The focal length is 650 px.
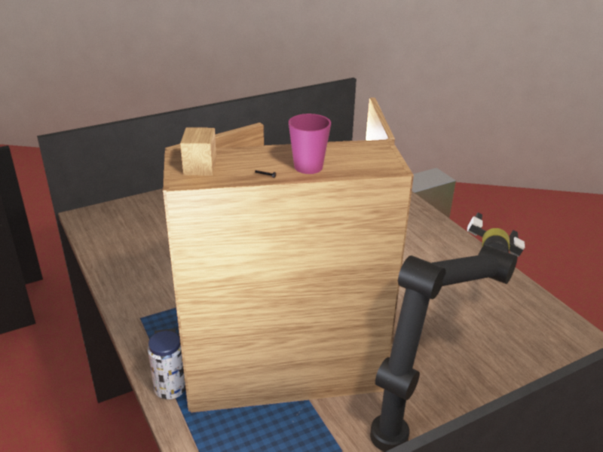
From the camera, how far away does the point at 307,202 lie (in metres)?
1.219

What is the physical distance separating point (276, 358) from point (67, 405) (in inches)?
63.63

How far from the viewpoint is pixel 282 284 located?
131.8cm

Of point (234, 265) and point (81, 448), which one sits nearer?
point (234, 265)

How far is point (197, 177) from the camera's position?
1.206 meters

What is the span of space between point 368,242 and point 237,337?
350mm

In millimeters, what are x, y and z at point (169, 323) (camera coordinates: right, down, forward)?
(-355, 262, 1732)

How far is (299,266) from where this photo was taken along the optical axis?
1.299 metres

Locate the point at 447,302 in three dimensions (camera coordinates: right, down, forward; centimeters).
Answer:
(41.3, 21.7, 182.8)

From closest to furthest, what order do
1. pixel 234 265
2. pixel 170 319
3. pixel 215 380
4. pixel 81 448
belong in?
pixel 234 265 < pixel 215 380 < pixel 170 319 < pixel 81 448

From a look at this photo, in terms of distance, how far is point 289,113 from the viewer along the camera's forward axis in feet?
8.014

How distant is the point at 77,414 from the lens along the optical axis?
264.4cm

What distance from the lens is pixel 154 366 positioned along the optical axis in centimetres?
145.5

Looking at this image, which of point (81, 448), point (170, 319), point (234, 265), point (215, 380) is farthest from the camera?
point (81, 448)

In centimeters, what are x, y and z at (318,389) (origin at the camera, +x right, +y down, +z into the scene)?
(4.0, 38.3, 150.6)

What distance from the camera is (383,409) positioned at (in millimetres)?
1369

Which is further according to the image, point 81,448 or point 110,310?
point 81,448

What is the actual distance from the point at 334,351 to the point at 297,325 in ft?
0.404

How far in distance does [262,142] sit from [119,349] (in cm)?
66.5

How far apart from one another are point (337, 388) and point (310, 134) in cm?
65.1

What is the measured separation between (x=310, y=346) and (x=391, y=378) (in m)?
0.208

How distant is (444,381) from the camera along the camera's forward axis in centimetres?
157.7
